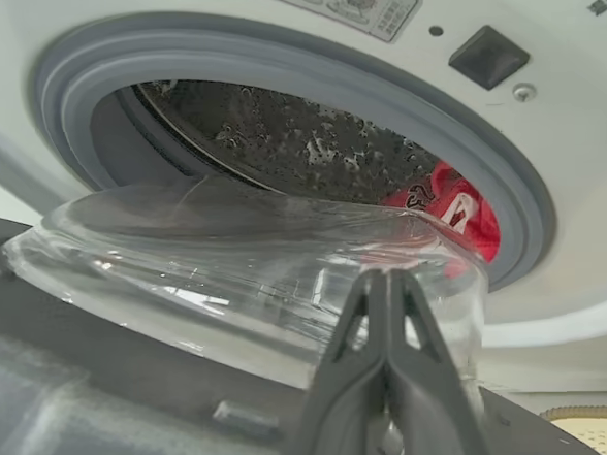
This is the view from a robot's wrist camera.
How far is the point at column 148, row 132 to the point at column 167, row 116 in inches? Roughly 0.8 inches.
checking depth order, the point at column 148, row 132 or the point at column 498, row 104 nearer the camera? It's the point at column 498, row 104.
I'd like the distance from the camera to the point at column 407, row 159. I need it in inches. 17.5 inches or so.
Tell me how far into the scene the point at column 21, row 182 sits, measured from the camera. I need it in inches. Roughly 15.0 inches from the viewpoint.
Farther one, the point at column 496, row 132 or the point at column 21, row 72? The point at column 21, row 72.
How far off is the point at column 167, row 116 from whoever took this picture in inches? I'd say 15.7 inches.
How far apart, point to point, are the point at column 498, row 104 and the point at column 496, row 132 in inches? About 0.7 inches.
